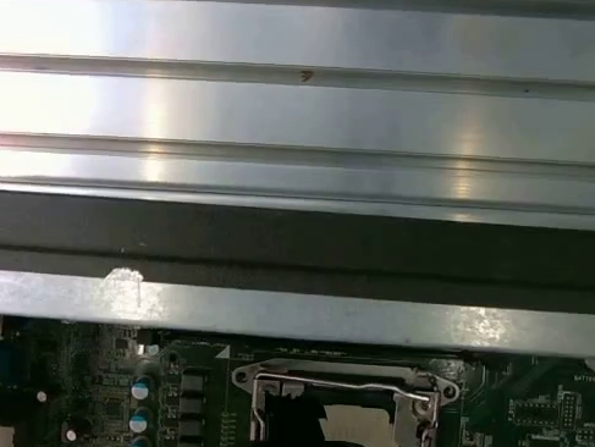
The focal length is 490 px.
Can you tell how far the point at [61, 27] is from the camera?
Looks like 0.231 meters.
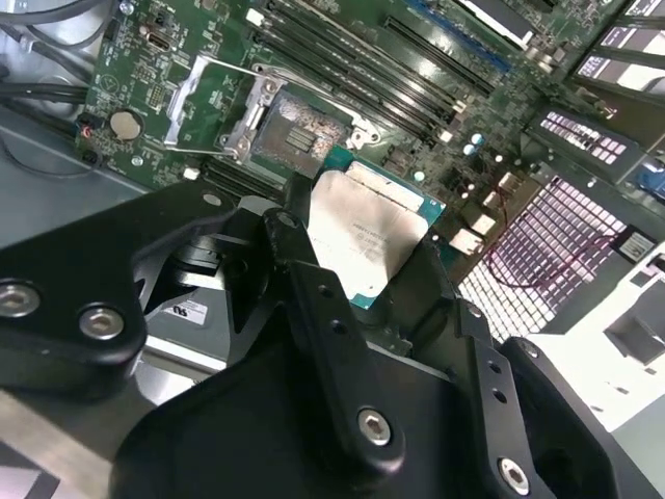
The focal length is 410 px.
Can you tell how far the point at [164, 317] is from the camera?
Looks like 0.232 meters.
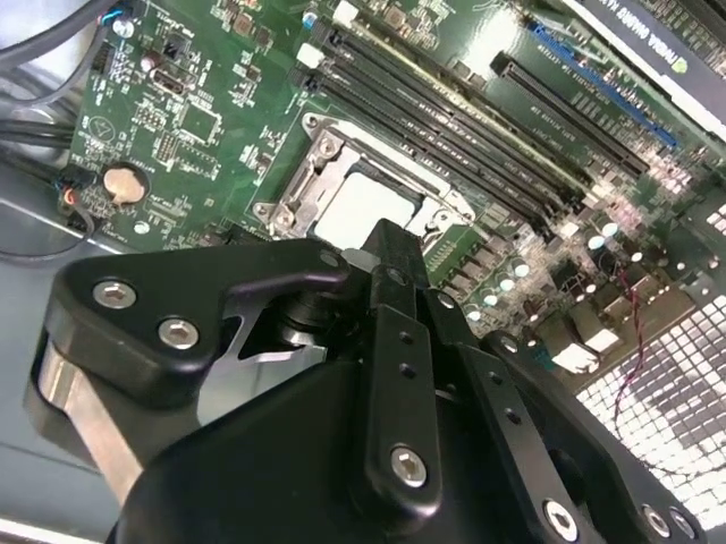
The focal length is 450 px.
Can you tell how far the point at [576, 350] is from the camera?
Looks like 0.261 meters.
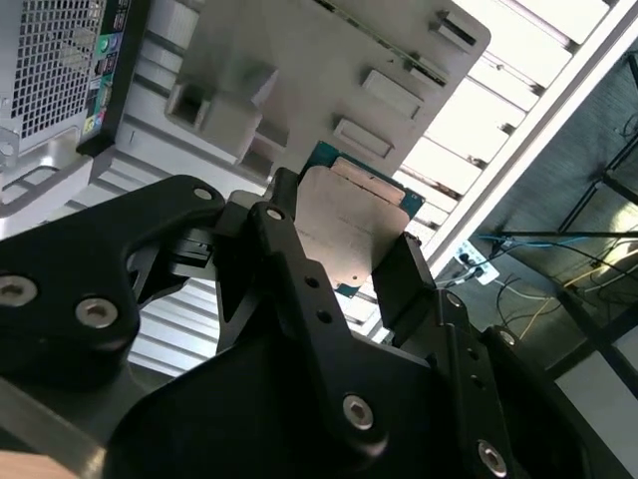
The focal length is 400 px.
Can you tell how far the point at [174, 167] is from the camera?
Looks like 0.396 meters.
